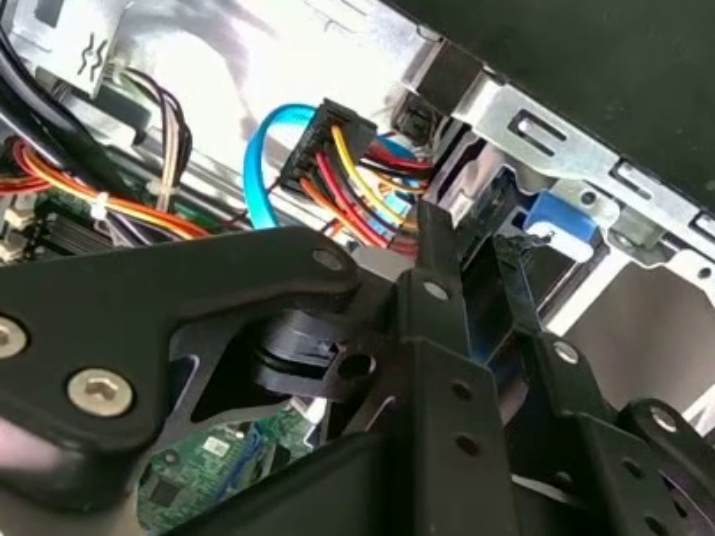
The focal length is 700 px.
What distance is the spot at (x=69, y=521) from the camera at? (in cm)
Roughly 6.9 centimeters.

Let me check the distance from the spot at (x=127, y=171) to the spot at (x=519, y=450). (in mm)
Roughly 268 millimeters.

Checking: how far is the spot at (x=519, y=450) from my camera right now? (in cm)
Roughly 11.1 centimeters.

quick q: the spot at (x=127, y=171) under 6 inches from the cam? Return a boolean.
False

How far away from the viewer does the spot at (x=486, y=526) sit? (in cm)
Roughly 7.0 centimeters.

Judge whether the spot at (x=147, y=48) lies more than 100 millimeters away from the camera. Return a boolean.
True

